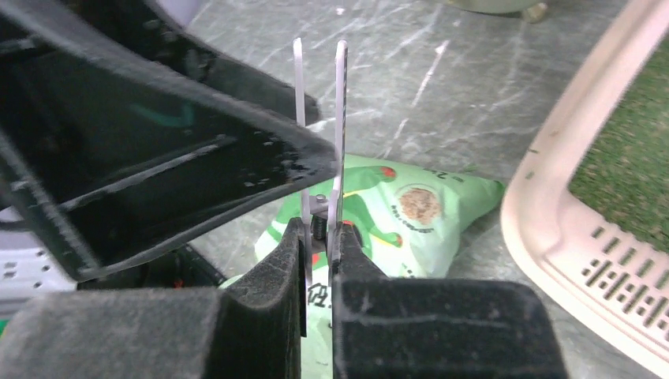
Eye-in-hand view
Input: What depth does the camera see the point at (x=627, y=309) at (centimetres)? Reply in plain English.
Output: The range from the camera to the point at (x=627, y=309) is 24.6 centimetres.
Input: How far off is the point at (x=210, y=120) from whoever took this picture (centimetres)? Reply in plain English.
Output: Along the camera's viewing axis, the point at (x=210, y=120) is 10.1 centimetres out.
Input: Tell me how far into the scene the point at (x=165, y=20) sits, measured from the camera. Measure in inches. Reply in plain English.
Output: The depth of the point at (x=165, y=20) is 6.2 inches.
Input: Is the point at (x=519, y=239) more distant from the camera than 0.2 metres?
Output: yes
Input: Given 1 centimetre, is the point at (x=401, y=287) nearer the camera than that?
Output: no
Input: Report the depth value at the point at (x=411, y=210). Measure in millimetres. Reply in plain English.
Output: The point at (x=411, y=210) has a depth from the camera of 319 millimetres.
